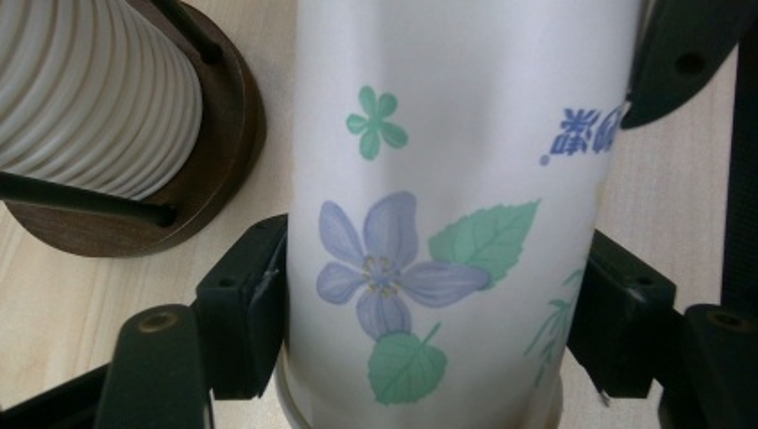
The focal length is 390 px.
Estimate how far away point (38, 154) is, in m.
0.099
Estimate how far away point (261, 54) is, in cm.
16.2
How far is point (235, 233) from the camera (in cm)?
15.1
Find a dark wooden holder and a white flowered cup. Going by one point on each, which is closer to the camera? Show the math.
Dark wooden holder: pixel (202, 170), depth ≈ 14.4 cm
White flowered cup: pixel (442, 204), depth ≈ 4.7 cm
Depths: 4.7 < 14.4
Closer: white flowered cup
